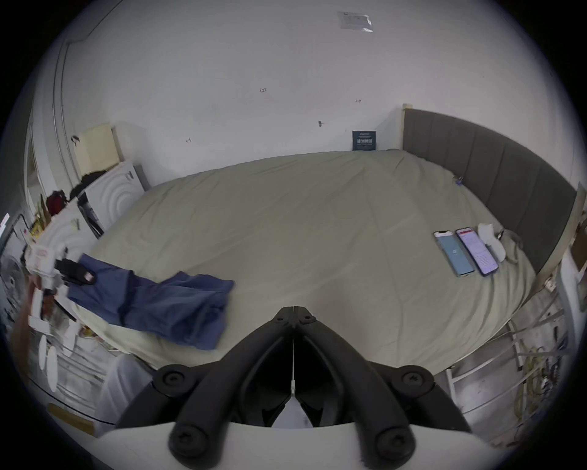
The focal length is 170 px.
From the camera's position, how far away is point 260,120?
38.92 inches

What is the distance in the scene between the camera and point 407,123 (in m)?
0.810

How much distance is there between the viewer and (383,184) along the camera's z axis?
577 mm

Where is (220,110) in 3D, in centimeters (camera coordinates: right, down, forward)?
(-50.1, -86.2, 92.4)

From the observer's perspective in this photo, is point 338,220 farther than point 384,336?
Yes

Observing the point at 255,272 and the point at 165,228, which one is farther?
the point at 165,228

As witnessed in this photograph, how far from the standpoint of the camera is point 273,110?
3.113 ft

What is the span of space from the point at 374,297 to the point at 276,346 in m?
0.273

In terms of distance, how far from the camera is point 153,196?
2.984 ft

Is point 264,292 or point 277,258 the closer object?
point 264,292

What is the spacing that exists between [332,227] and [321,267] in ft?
0.423

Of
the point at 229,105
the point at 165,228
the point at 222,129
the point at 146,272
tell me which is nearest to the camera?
the point at 146,272

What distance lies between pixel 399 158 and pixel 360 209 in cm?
57.8

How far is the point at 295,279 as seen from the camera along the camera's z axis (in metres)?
0.339

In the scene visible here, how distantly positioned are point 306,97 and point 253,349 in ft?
4.107

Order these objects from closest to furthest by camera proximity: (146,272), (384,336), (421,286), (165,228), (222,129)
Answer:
(384,336)
(421,286)
(146,272)
(165,228)
(222,129)

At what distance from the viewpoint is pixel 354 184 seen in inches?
23.34

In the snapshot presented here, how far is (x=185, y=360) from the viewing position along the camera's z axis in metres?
0.222

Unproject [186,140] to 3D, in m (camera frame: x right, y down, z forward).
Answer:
(-0.832, -0.733, 1.043)

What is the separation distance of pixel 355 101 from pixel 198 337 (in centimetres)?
137.2

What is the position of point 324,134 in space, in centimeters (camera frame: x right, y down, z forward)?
(20.9, -68.7, 104.6)

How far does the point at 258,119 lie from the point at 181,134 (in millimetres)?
631

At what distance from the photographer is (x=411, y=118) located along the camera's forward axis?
2.452 feet
